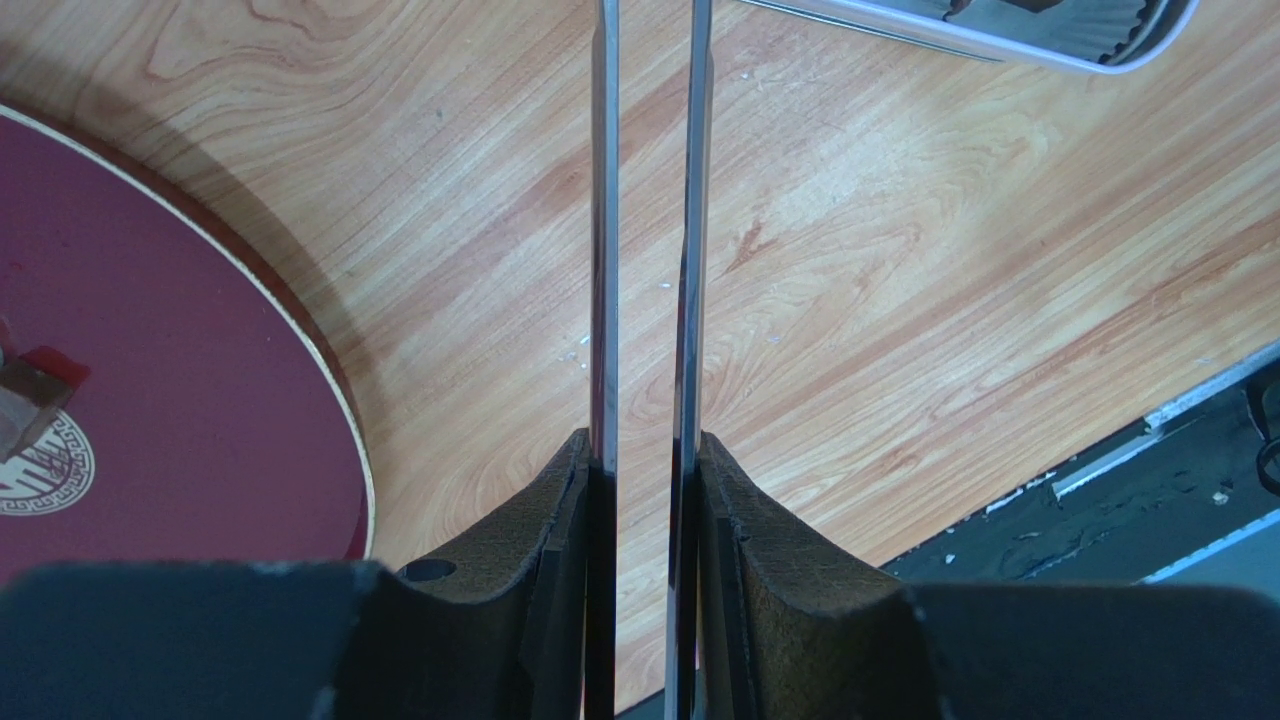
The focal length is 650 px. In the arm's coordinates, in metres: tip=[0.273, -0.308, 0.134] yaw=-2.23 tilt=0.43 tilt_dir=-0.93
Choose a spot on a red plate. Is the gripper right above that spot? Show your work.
Red plate: pixel (197, 463)
Where the gripper would land: (612, 278)
Offset right in the picture: about -0.179 m
Offset up in the picture: about -0.076 m
Picture right, in the arm's axes = (cos(yaw), sin(yaw)) = (cos(-2.23), sin(-2.23)) = (-0.612, -0.790)
Picture up, in the arm's axes = (-sin(yaw), cos(yaw)) = (0.790, -0.612)
Move = offset right * picture right + offset up * picture up = -0.179 * (-0.612, -0.790) + (-0.076) * (0.790, -0.612) = (0.050, 0.188) m
New position = tip + move = (0.273, -0.308) + (0.050, 0.188) = (0.323, -0.120) m
Distance to move = sqrt(0.050^2 + 0.188^2) = 0.195 m
Lined up (within 0.02 m)? 0.195 >= 0.02, so no
